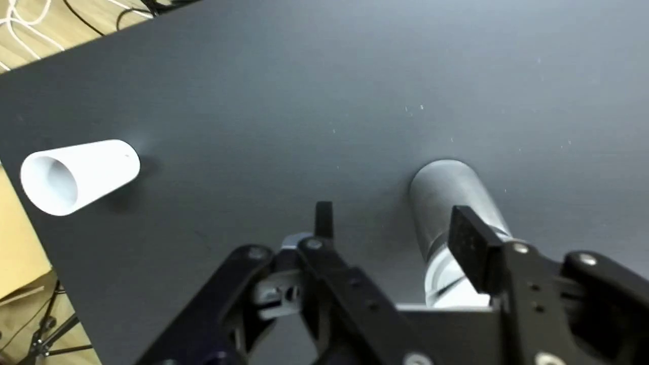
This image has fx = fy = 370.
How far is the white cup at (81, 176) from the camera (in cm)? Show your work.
Real size ≈ 8.1 cm
Edges: (76, 145), (86, 205)
Apparent size = √((86 − 76)² + (205 − 145)²) = 61 px
Depth = focal length × real size / apparent size = 370 × 8.1 / 61 = 49.1 cm
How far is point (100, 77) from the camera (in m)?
0.544
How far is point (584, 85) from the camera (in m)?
0.442
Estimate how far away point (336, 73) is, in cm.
48.4
